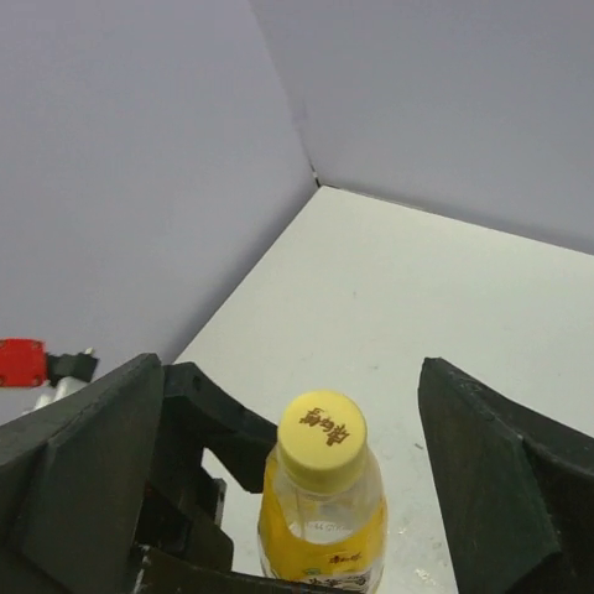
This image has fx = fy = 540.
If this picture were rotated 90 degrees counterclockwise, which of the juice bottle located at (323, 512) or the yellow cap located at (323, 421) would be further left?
the yellow cap
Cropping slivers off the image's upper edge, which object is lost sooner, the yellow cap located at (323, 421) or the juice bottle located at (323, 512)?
the yellow cap
